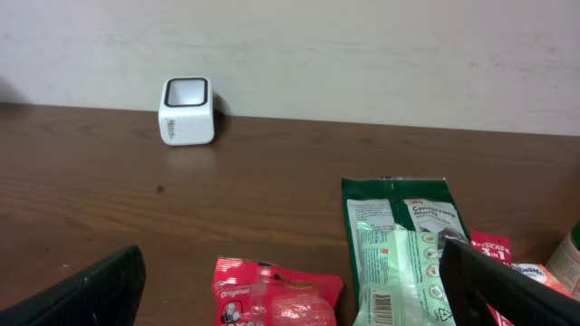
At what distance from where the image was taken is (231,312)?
0.221 meters

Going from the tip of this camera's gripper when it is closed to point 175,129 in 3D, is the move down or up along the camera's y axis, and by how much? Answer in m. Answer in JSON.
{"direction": "up", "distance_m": 0.088}

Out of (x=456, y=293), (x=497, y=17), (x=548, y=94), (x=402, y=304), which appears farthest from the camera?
(x=548, y=94)

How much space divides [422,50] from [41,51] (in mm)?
746

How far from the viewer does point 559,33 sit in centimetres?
48.4

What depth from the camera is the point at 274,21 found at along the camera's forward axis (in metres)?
0.520

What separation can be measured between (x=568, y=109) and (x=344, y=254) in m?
0.555

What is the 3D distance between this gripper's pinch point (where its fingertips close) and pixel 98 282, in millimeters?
52

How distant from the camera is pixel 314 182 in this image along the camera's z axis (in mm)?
428

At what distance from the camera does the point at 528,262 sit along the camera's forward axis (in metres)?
0.310

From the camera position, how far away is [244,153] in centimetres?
49.4

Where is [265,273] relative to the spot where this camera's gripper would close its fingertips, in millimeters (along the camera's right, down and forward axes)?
(-18, 63, 161)

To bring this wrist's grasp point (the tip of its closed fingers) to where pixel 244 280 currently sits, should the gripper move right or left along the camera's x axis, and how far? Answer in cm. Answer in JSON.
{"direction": "left", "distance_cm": 3.6}

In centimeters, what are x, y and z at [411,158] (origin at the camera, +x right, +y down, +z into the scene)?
(21.0, -0.6, 49.5)

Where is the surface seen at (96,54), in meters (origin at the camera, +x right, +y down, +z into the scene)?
(-0.383, -0.215, 0.585)

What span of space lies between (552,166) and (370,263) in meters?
0.431

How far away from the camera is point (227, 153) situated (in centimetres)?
49.2

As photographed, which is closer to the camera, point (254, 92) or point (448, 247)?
point (448, 247)

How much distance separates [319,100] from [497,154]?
33.2 centimetres

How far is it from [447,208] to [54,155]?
58.5 centimetres

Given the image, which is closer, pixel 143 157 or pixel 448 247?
pixel 448 247

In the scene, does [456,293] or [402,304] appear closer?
[456,293]

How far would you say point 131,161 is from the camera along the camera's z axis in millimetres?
461

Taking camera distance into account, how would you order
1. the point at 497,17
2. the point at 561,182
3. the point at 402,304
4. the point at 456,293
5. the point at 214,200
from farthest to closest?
1. the point at 497,17
2. the point at 561,182
3. the point at 214,200
4. the point at 402,304
5. the point at 456,293

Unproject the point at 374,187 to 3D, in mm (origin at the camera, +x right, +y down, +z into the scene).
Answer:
(115, 35, 387)

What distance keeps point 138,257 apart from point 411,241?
253 mm

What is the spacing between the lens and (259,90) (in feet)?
1.935
